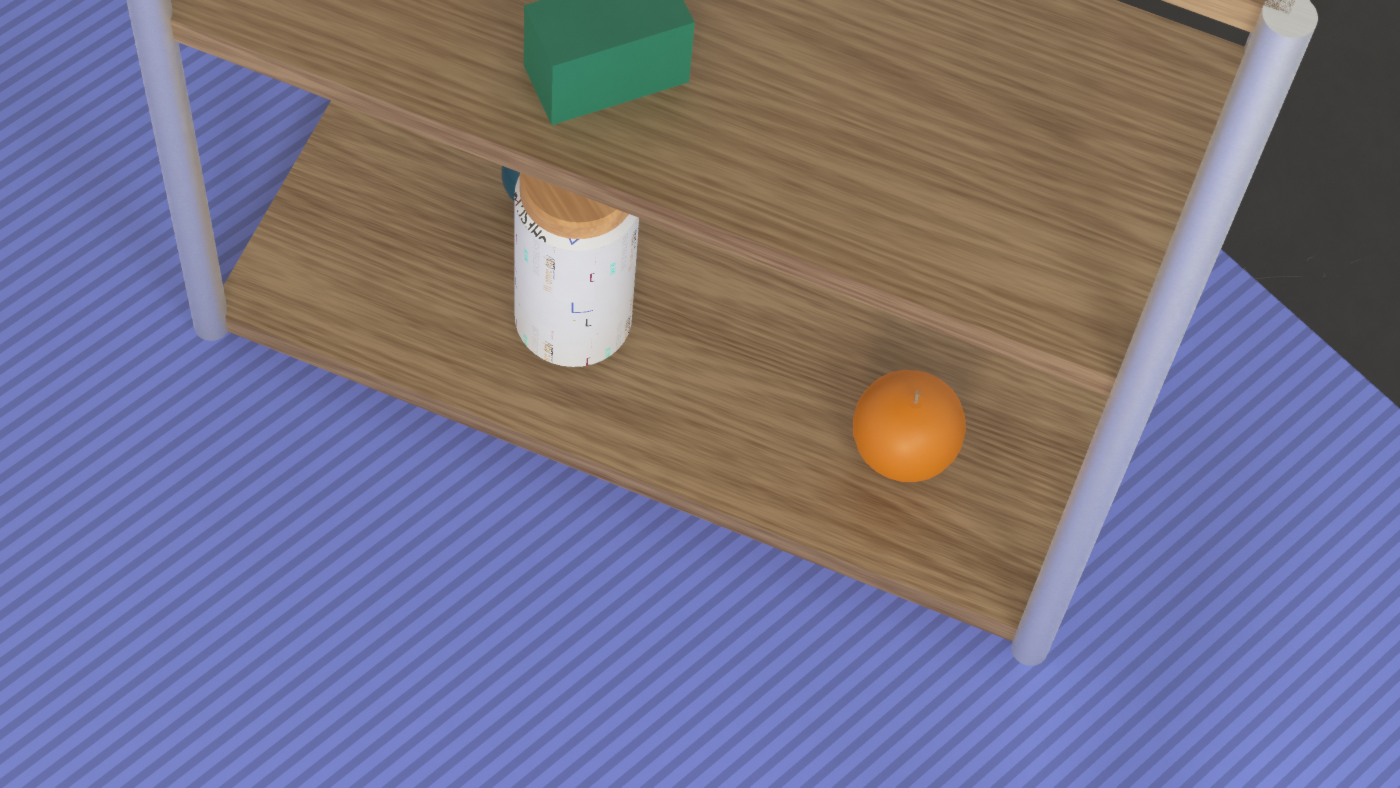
Quick one: the jar seen at (572, 273) nearer the lens than the block seen at (604, 52)? Return a boolean. False
What is the distance between the camera and the surface at (108, 637)? Approx. 1.47m.
Could you work out the distance between the block seen at (604, 52) and the surface at (1198, 538)? Approx. 0.48m.
Determine whether the surface at (1005, 218) is located at a distance greater than 2m from the camera. Return a boolean. False
Say the depth of the surface at (785, 148). Approx. 1.28m.
